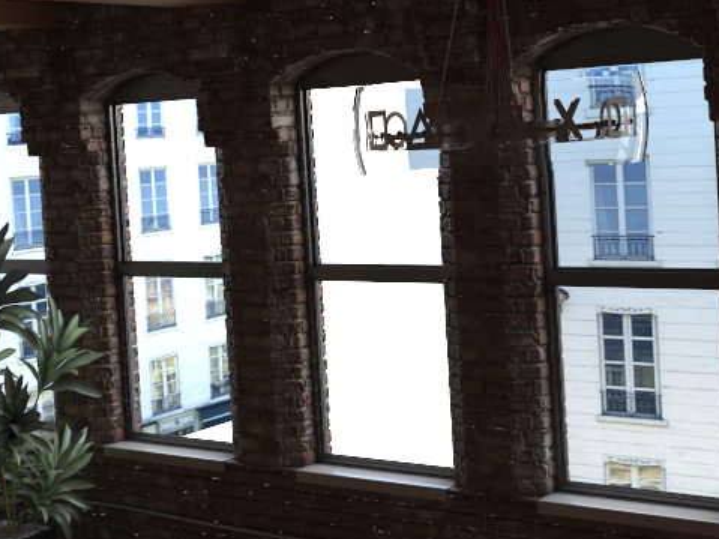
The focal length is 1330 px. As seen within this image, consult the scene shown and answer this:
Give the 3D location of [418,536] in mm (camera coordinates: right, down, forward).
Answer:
(295, 1306, 6676)

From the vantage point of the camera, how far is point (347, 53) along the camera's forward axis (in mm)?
6727

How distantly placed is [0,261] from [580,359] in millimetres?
3252

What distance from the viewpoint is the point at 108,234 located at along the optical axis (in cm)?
799

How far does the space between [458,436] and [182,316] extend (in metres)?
2.03

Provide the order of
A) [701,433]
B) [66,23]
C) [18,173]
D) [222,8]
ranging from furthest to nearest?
[18,173], [66,23], [222,8], [701,433]

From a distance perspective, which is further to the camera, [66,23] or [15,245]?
[15,245]

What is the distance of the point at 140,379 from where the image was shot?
8032 mm

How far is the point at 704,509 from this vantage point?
5836mm

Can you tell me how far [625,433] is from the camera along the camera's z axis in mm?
6069

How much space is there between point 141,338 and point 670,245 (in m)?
3.44

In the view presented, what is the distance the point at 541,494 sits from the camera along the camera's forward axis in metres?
6.26

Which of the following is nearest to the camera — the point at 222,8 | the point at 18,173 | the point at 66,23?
the point at 222,8

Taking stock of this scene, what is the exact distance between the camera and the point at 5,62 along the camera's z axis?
26.7 feet

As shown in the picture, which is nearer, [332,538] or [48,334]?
[332,538]

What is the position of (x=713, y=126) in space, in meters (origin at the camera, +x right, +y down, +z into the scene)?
(1.53, -0.61, 5.63)

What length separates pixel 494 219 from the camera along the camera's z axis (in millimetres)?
6159

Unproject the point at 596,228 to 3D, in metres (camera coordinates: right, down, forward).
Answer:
(1.09, -0.18, 6.05)

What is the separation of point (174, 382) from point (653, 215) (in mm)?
3210

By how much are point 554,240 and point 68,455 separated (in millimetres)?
3266

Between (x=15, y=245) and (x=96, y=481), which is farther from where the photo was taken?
(x=15, y=245)

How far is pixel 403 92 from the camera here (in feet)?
10.9

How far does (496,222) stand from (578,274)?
17.7 inches
